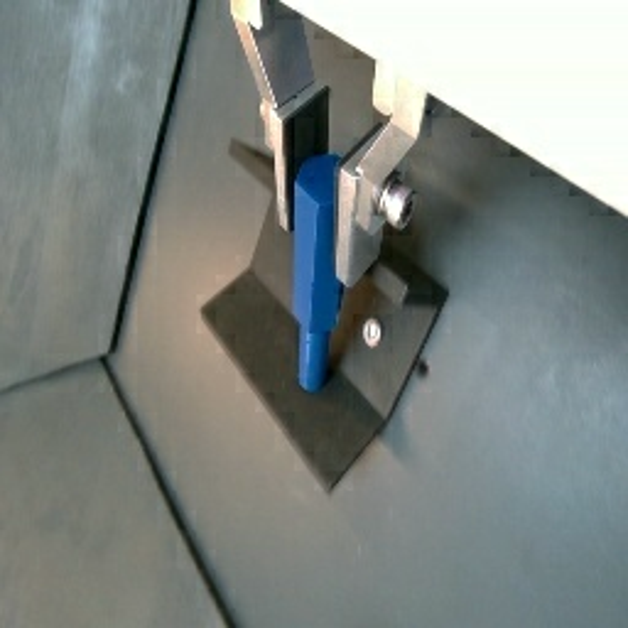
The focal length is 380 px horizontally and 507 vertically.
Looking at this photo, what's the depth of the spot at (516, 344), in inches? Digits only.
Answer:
6.5
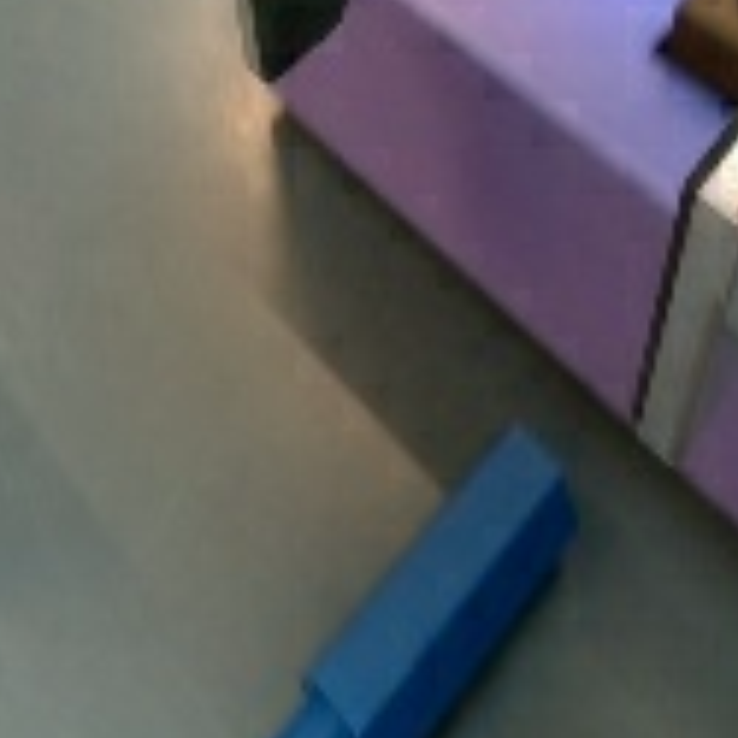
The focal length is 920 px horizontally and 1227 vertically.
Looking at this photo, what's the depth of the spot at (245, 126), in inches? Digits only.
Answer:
10.0
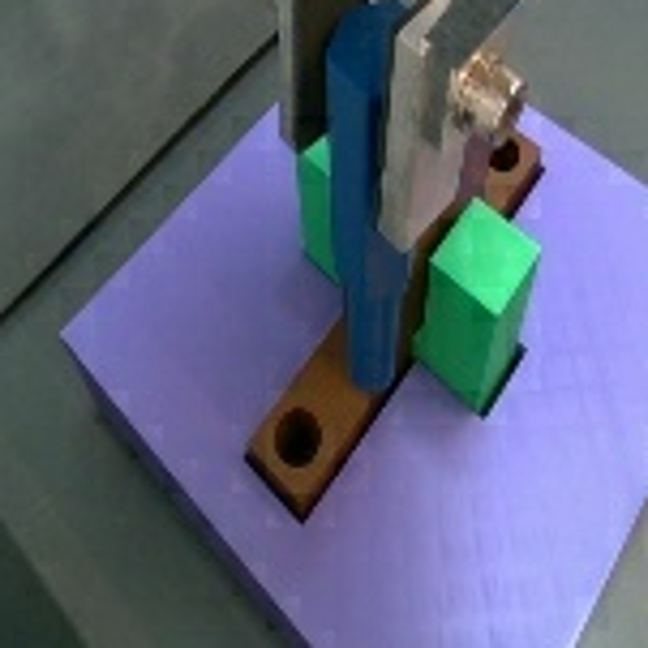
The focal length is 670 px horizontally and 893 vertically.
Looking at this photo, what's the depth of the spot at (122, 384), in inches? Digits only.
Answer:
11.7
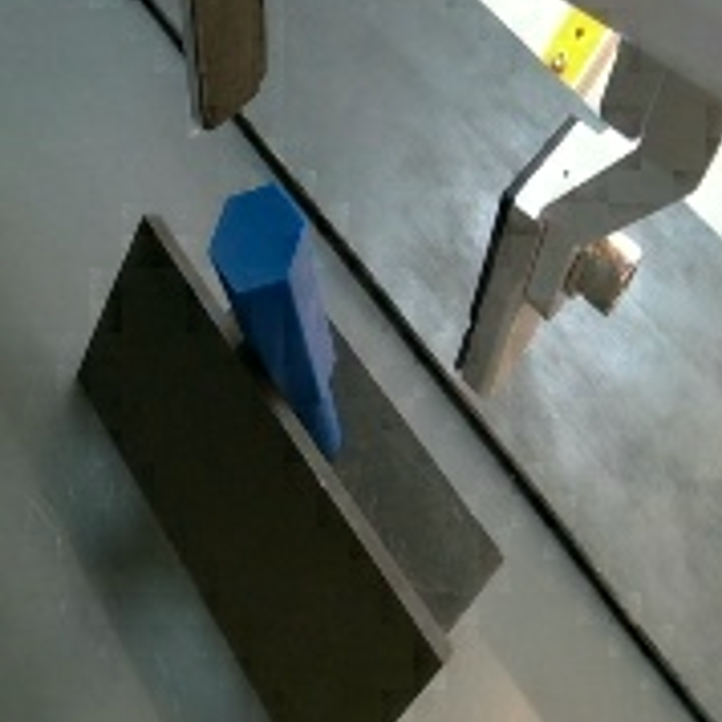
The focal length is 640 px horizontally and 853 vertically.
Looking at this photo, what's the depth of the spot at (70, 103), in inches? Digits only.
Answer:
11.8
